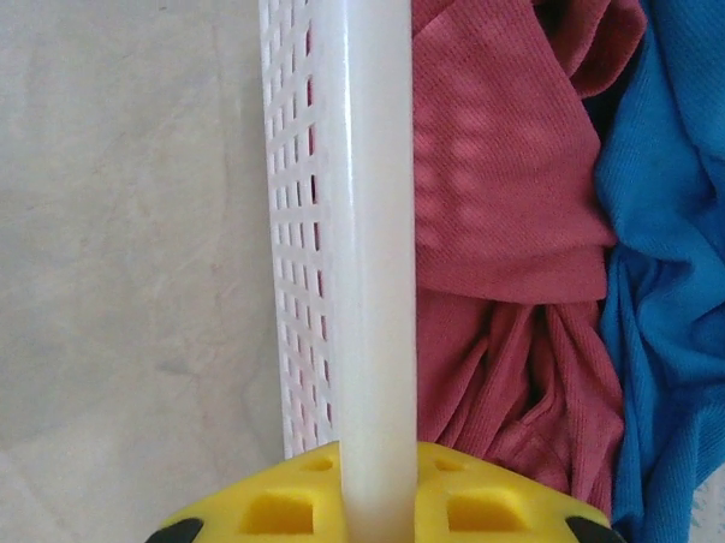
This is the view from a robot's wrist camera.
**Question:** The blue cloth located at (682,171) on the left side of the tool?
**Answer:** no

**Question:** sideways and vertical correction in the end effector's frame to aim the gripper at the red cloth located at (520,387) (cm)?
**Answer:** right 6.2 cm; down 5.7 cm

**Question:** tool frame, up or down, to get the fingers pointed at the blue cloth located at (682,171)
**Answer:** up

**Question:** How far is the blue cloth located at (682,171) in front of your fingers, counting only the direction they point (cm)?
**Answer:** 12.7 cm

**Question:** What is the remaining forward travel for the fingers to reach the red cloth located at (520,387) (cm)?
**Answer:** 9.9 cm

